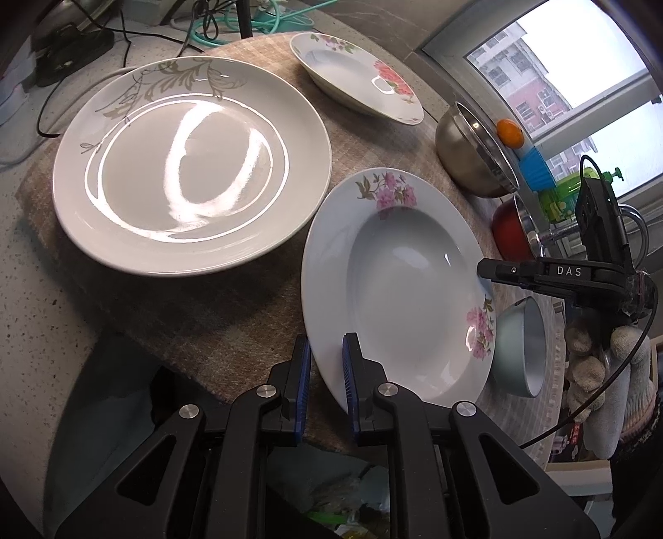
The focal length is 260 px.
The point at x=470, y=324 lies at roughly 19.9 cm from the camera.
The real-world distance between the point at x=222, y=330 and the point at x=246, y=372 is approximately 2.6 cm.
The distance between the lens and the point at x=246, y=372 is 12.6 cm.
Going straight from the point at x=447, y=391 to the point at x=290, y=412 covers 14.7 cm.
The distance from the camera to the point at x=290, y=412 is 7.0 cm.
